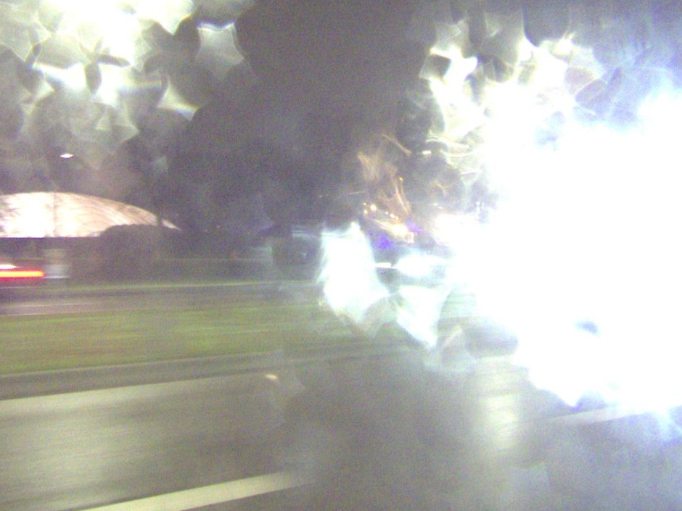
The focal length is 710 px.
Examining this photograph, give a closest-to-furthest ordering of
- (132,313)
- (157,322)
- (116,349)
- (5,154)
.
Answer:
(116,349) → (157,322) → (132,313) → (5,154)

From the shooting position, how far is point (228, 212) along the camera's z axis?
249ft

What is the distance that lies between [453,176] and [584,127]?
668cm

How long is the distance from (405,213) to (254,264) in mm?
40227

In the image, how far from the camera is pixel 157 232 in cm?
7421

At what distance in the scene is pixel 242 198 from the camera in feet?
252

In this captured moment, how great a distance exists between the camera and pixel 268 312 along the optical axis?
36.2ft

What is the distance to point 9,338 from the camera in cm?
787

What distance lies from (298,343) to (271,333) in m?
0.46

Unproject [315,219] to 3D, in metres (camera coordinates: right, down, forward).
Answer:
(-1.47, -1.94, 41.37)

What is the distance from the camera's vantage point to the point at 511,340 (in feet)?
33.4

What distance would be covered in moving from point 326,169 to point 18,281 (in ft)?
107

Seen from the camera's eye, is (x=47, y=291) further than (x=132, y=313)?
Yes

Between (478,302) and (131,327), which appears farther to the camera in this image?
(478,302)

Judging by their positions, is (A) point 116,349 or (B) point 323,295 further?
(B) point 323,295

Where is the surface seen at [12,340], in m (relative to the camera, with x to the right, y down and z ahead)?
(-3.66, 0.93, 7.58)

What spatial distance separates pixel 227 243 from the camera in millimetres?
74034

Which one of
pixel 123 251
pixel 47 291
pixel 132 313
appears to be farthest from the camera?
pixel 123 251

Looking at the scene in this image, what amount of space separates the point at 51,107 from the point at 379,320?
601 inches

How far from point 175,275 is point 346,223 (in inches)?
662

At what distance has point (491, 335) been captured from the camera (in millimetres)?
10293

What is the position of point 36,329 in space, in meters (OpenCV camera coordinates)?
(-3.80, 0.91, 8.53)

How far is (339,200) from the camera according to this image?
138 feet
